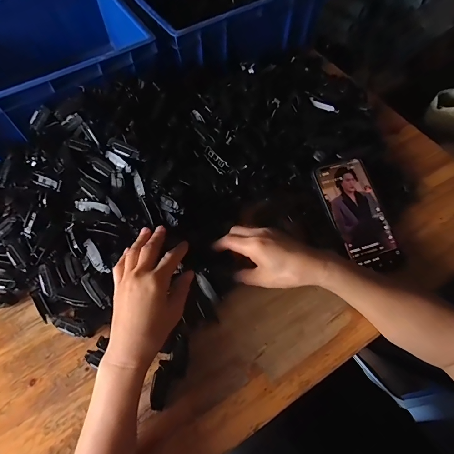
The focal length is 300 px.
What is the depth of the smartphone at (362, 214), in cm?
41.8
